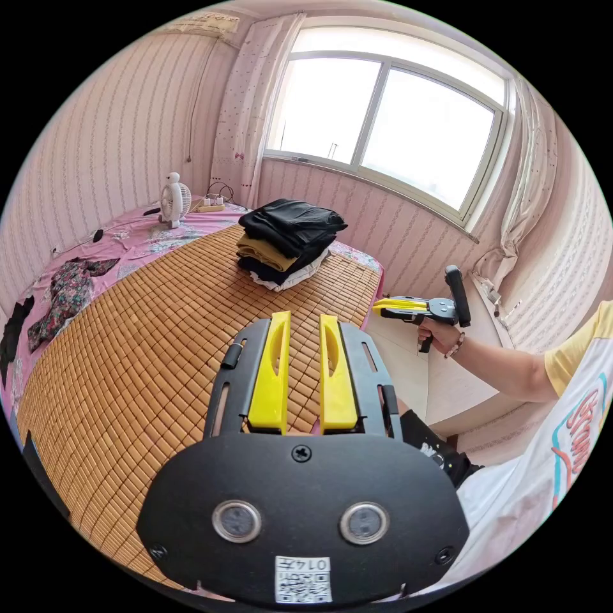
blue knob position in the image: not in the image
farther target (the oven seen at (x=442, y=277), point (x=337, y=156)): not visible
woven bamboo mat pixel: (x=159, y=345)
